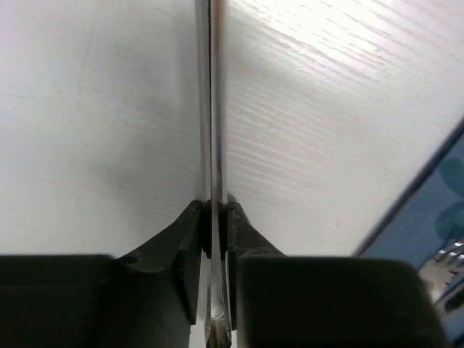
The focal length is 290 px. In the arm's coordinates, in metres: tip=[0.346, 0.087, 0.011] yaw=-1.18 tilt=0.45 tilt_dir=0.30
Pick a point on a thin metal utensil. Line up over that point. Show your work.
Thin metal utensil: pixel (215, 109)
Where the gripper would land: (216, 208)
Gap right in the image ≈ 0.000 m
Gap up in the image ≈ 0.053 m
Image right, in the arm's axes = (cos(yaw), sin(yaw)) = (cos(-1.18), sin(-1.18)) = (0.381, -0.925)
Image up, in the arm's axes = (-sin(yaw), cos(yaw)) = (0.925, 0.381)
Move = gap right · image right + gap up · image up = 0.000 · (0.381, -0.925) + 0.053 · (0.925, 0.381) = (0.049, 0.020) m
Goal = tip + move = (0.346, 0.087) + (0.049, 0.020) = (0.395, 0.107) m
Distance to move = √(0.049² + 0.020²) = 0.053 m
Lined up before moving (within 0.02 m)? 0.053 ≥ 0.02, so no
